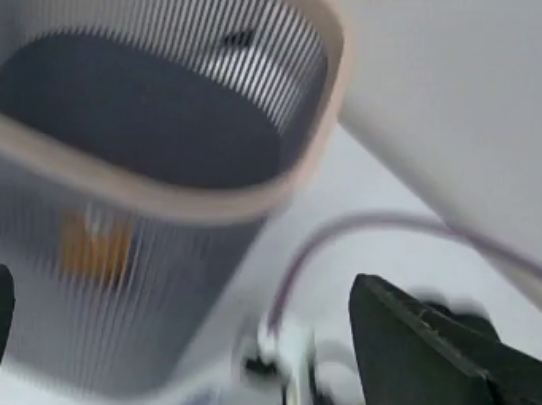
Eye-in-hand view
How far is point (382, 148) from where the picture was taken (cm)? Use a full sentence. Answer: Measured from the camera, point (382, 148) is 82.7 cm away.
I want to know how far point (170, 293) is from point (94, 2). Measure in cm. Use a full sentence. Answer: In the real scene, point (170, 293) and point (94, 2) are separated by 24.7 cm, point to point.
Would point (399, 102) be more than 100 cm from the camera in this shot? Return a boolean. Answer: False
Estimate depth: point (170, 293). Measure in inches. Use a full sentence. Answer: From the viewpoint of this photo, point (170, 293) is 14.0 in away.
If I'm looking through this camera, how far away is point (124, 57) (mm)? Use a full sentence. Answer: The depth of point (124, 57) is 508 mm.
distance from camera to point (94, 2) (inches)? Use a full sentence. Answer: From the lens, point (94, 2) is about 18.5 in away.
